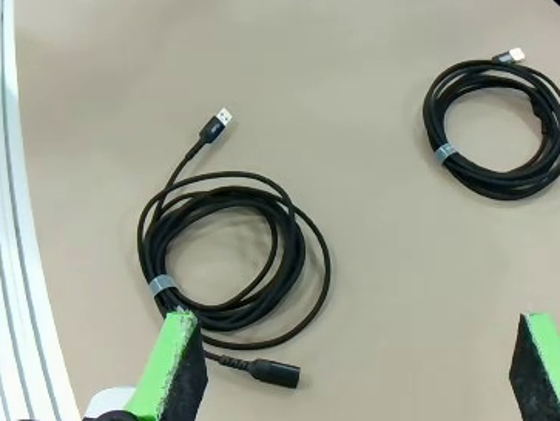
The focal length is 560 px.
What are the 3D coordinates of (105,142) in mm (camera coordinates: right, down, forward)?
(-163, -62, 501)

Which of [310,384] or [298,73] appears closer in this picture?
[310,384]

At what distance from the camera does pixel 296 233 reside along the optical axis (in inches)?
16.55

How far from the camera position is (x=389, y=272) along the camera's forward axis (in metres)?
0.413

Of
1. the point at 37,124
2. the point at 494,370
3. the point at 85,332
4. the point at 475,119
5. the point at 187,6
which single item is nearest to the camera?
the point at 494,370

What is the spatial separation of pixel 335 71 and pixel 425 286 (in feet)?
0.757

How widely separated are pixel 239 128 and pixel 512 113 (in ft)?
0.829

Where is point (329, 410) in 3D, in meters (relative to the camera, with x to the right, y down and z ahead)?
(0.031, 0.137, 0.363)

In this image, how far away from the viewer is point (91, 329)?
408mm

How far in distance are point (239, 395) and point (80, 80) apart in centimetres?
36.1

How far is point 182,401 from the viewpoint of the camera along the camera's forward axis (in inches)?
4.61

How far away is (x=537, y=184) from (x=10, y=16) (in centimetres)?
88.6

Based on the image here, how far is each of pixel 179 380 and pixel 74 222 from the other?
1.234ft

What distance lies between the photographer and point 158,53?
1.826 feet

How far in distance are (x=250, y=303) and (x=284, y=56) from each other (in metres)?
0.259

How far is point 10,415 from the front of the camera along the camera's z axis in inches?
20.30

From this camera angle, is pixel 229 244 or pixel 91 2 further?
pixel 91 2

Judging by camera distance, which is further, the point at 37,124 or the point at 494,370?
the point at 37,124

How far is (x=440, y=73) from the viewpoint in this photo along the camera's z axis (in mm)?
512

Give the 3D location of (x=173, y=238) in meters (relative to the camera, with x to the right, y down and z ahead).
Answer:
(-0.083, 0.022, 0.428)

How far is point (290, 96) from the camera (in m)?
0.509

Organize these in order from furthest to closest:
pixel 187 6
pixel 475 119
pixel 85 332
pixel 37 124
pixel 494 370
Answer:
pixel 187 6 → pixel 37 124 → pixel 475 119 → pixel 85 332 → pixel 494 370

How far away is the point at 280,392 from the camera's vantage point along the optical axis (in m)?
0.373
